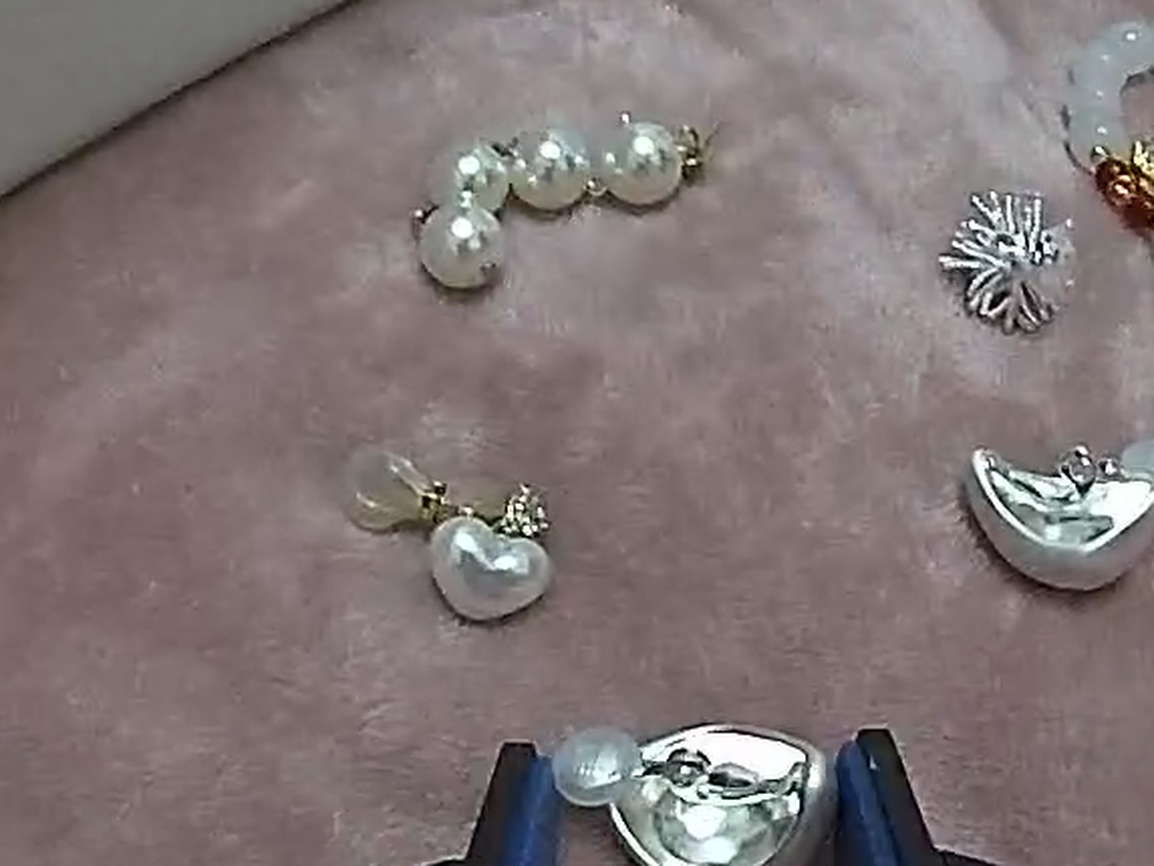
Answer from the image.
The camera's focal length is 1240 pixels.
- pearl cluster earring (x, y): (556, 190)
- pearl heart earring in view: yes
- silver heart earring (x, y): (722, 834)
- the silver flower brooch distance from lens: 0.174 m
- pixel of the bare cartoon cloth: no bare cartoon cloth in this image
